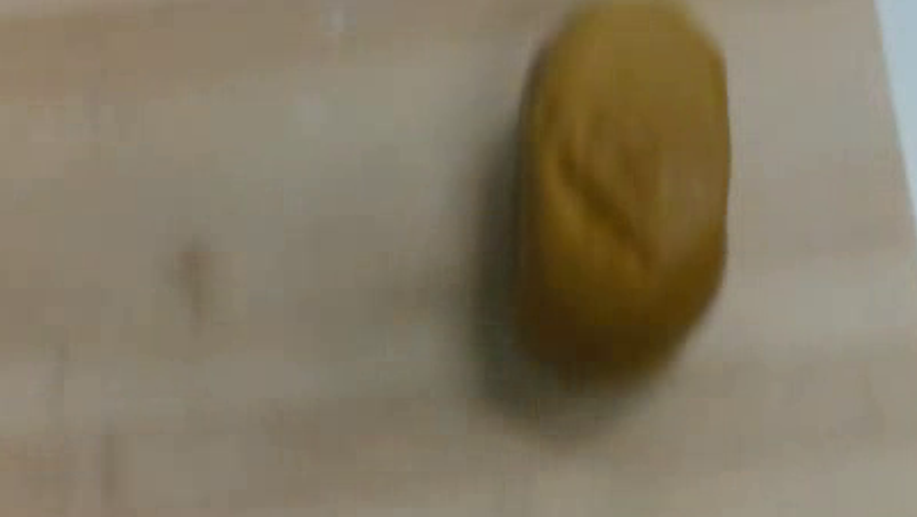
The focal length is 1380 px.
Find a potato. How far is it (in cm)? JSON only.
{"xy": [625, 177], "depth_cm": 32.7}
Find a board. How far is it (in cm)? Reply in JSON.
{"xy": [5, 316], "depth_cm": 38.2}
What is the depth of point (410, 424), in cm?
36.3
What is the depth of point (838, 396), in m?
0.352
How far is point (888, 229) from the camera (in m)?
0.360
